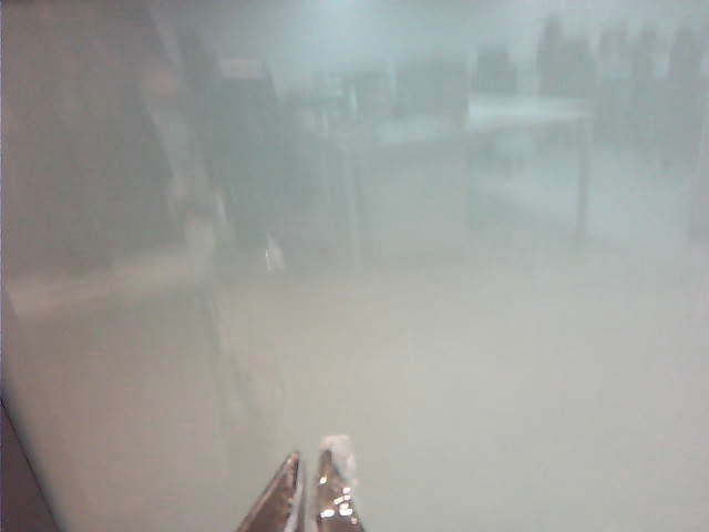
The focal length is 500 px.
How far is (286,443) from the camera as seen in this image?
14.22 inches

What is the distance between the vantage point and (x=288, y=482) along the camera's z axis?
8.5 cm
